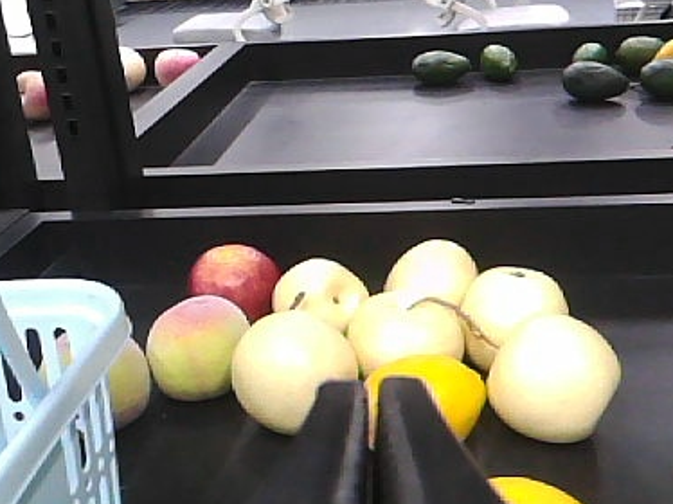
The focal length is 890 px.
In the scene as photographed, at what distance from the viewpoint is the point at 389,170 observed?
2.950 ft

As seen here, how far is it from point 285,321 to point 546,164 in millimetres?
386

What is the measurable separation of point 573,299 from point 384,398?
680 millimetres

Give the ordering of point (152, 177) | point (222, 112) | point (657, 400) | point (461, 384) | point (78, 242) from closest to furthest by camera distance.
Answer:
point (461, 384), point (657, 400), point (78, 242), point (152, 177), point (222, 112)

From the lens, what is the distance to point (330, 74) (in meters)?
1.589

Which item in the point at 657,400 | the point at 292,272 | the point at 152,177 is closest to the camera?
the point at 657,400

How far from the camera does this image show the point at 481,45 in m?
1.537

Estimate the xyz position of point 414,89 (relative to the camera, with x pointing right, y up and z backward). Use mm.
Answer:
(130, 273, -1478)

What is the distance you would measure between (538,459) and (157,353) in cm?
27.4

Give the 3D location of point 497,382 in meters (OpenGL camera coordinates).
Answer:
(0.103, -0.084, -0.573)

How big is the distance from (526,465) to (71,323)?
0.947ft

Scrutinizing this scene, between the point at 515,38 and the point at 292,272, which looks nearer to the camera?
the point at 292,272

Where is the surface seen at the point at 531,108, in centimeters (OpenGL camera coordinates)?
(29.0, 21.3, -131.1)

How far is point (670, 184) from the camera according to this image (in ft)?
2.843

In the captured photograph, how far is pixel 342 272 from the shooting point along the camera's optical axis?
698mm

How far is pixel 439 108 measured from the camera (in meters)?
1.348

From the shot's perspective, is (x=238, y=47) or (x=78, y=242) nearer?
(x=78, y=242)

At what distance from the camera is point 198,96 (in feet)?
4.310

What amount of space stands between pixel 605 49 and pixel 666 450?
1.023 metres

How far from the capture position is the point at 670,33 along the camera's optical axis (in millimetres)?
1477

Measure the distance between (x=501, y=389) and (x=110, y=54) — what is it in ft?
1.730

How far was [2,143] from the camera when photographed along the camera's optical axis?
916 mm

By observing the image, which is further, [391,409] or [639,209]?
[639,209]
